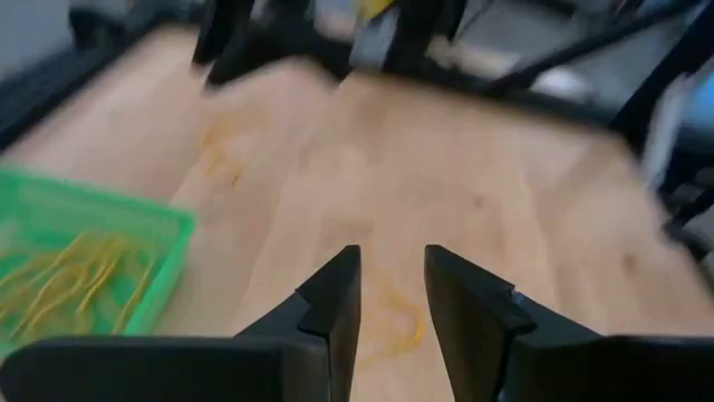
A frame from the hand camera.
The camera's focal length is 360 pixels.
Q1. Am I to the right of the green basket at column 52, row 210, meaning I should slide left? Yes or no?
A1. yes

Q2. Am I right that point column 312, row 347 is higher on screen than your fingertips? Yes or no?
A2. no

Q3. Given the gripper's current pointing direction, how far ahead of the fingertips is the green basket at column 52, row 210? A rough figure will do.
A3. 15 centimeters

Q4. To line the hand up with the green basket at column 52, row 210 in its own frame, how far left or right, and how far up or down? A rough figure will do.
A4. left: 24 centimeters and down: 4 centimeters

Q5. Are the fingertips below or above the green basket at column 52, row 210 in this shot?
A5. below

